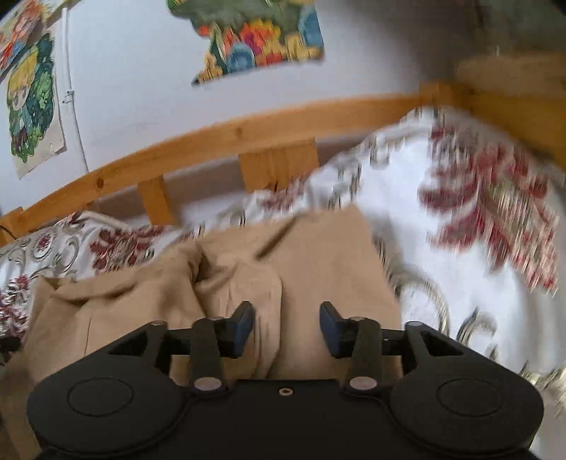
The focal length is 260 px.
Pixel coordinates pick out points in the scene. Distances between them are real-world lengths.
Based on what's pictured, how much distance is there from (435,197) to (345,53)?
0.375m

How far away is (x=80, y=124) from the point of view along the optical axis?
432 millimetres

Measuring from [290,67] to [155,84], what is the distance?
27.4cm

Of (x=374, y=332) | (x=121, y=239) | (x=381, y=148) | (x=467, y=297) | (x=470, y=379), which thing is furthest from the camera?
(x=121, y=239)

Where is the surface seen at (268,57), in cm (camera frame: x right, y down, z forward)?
(-3.8, -34.4, 40.3)

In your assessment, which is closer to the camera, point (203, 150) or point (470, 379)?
point (470, 379)

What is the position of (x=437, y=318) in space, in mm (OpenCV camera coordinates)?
(97, 49, 147)

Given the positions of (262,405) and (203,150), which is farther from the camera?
(203,150)

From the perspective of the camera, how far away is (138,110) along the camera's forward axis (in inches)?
17.24

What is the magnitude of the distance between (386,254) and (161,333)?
0.163 m

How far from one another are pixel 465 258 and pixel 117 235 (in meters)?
0.473

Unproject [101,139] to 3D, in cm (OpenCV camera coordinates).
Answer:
(-42.4, -23.4, 45.5)

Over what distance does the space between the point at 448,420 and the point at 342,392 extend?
0.083ft

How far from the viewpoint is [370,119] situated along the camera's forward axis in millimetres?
333

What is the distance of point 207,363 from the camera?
63 millimetres

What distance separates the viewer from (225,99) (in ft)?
1.444

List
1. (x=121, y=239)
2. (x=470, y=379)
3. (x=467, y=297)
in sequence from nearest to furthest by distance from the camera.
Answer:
(x=470, y=379)
(x=467, y=297)
(x=121, y=239)

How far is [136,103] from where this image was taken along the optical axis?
0.430 m

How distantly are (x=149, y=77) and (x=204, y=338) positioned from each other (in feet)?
1.822

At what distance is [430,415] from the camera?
0.127 ft

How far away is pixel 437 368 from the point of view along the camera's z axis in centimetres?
5.5

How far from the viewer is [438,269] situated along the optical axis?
0.561 ft

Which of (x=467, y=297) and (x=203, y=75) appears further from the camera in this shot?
(x=203, y=75)
